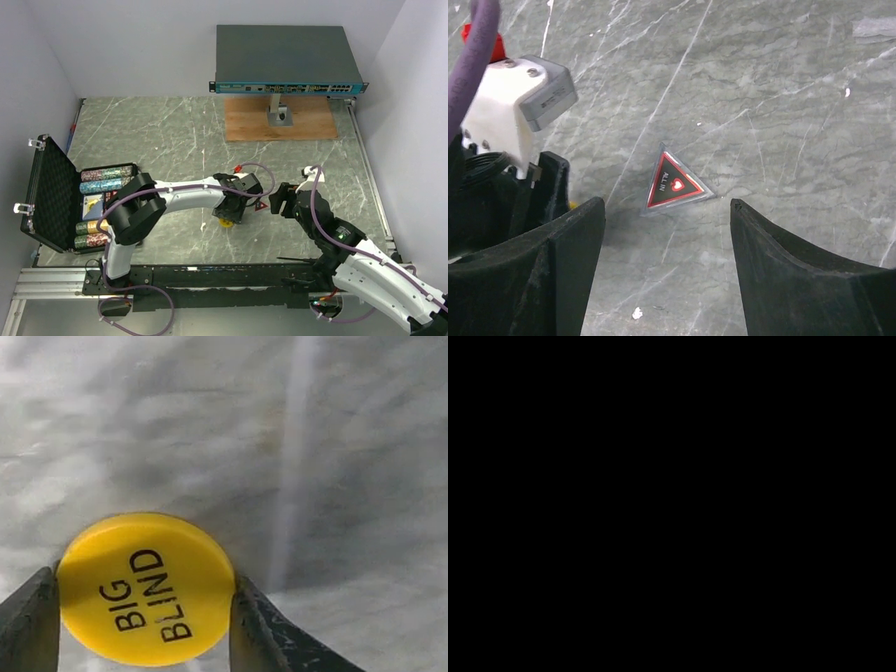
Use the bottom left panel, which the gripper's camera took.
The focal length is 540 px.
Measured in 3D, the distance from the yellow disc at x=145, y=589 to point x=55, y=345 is 6 cm.
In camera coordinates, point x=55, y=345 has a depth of 12 cm.
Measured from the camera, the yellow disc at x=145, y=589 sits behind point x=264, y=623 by 4 cm.
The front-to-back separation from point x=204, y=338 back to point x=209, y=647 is 3 cm.
